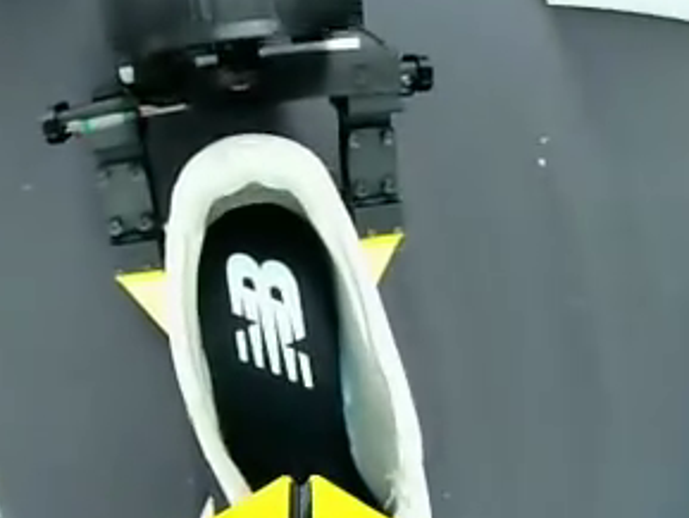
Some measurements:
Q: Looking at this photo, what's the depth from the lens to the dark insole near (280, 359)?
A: 8.2 inches
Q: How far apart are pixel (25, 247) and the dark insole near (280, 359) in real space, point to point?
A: 6.0 inches
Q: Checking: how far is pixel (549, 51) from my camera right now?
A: 11.8 inches
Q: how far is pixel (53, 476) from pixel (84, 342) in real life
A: 3.0 inches
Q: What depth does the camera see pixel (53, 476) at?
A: 8.5 inches
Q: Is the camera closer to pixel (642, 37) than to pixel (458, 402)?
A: nope
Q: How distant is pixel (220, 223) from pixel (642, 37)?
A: 13.8 inches
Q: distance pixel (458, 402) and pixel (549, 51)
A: 9.2 inches
